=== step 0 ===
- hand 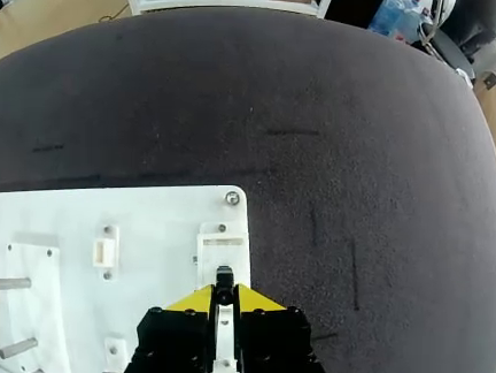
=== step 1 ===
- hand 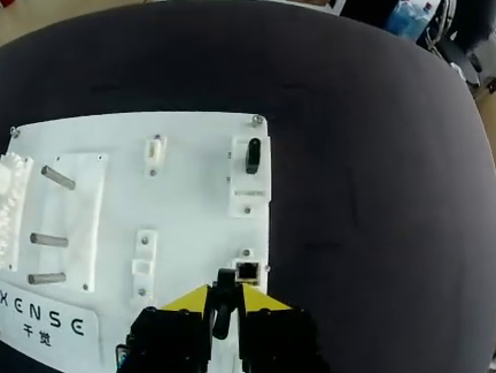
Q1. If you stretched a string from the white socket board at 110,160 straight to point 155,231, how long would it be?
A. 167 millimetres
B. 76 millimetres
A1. B. 76 millimetres

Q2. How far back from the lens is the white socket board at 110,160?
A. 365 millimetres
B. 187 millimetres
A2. B. 187 millimetres

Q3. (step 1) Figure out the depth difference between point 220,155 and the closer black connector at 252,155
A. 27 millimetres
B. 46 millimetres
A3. B. 46 millimetres

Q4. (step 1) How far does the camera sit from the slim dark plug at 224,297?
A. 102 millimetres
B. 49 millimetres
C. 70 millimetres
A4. A. 102 millimetres

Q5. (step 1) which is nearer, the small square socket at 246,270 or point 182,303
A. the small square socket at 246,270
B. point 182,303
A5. B. point 182,303

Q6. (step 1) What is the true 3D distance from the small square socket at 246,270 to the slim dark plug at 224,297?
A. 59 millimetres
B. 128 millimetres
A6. A. 59 millimetres

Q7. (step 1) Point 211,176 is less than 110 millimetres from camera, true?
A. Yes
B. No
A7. B. No

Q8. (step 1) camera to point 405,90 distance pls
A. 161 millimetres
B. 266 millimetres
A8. B. 266 millimetres

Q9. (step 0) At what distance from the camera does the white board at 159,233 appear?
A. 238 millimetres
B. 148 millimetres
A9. B. 148 millimetres

